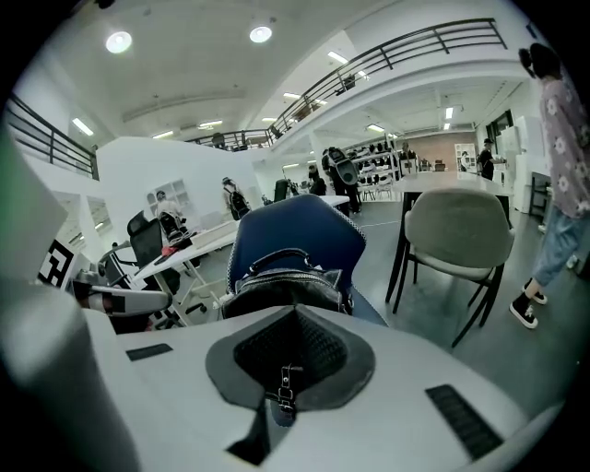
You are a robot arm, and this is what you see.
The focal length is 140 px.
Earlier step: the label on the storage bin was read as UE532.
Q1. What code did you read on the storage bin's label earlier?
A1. UE532

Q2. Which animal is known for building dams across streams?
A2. The beaver

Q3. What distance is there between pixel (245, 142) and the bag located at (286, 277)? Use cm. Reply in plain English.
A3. Around 555 cm, point to point.

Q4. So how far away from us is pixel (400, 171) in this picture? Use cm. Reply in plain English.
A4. Depth: 277 cm.

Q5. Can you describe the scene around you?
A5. I'm in a bright, open indoor space with white walls, desks, chairs and a railed upper level. Several people are standing or moving about in the room. Right in front of me is a dark bag by a blue chair, with part of my gripper in view.

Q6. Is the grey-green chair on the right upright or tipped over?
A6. It's upright.

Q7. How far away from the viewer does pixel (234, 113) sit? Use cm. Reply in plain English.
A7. Roughly 369 cm.

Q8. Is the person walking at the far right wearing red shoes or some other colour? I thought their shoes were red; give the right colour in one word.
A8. Black

